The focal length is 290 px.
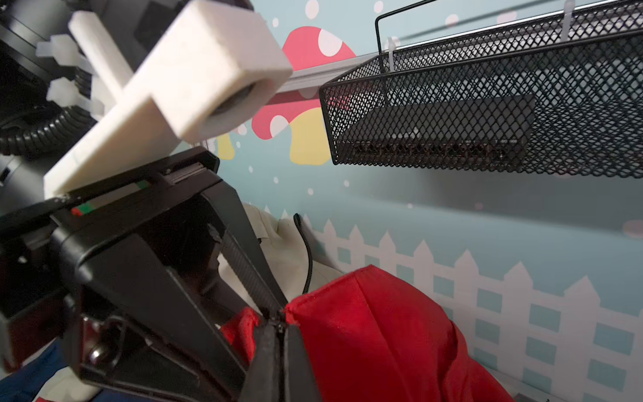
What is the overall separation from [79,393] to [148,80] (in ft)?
1.485

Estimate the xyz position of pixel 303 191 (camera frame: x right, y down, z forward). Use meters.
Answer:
(-0.042, -0.021, 0.621)

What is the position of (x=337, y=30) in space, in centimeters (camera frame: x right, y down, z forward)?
(2.3, -25.8, 46.8)

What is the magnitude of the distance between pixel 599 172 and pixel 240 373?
25.6 cm

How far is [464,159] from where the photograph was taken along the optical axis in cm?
26.4

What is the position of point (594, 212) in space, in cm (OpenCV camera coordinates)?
(30.5, 1.1, 38.0)

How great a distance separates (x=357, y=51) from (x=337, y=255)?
14.37 inches

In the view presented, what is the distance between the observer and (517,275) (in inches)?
17.70

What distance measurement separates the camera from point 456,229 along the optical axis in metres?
0.474

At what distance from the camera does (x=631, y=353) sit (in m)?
0.409

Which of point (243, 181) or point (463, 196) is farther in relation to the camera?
point (243, 181)

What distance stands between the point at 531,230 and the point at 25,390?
2.477 feet

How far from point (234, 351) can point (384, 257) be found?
0.472m

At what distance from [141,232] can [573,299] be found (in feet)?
1.655

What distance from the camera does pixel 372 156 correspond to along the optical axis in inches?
12.12

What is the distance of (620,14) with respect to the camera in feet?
0.942

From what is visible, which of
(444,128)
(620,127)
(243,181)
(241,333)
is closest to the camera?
(241,333)

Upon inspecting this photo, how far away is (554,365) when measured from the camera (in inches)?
18.17

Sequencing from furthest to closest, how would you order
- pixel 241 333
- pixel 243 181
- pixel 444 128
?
pixel 243 181 → pixel 444 128 → pixel 241 333

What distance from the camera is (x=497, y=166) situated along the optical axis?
25.4cm

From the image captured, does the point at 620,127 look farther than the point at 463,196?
No

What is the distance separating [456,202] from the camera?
1.510 feet

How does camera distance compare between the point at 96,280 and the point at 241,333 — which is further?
the point at 241,333
